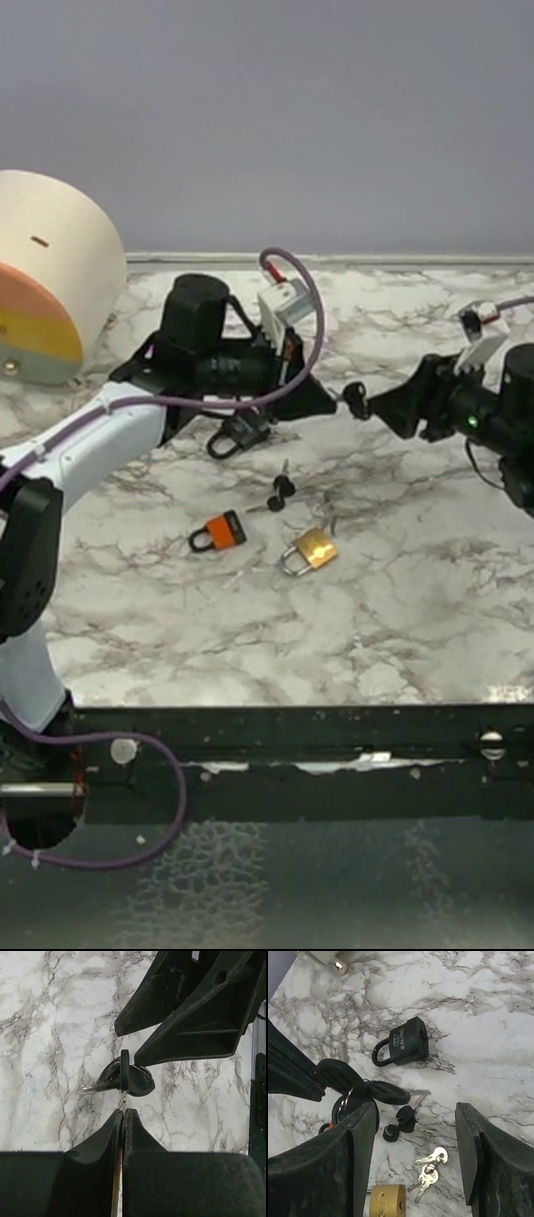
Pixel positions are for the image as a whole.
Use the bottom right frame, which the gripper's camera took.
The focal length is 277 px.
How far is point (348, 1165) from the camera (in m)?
0.094
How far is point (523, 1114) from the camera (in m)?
0.285
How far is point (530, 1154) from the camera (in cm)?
7.8
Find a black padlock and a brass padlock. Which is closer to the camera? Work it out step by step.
Black padlock: pixel (402, 1041), depth ~ 36.4 cm
Brass padlock: pixel (386, 1207), depth ~ 30.4 cm
Compare the depths: 30.4 < 36.4
Answer: brass padlock
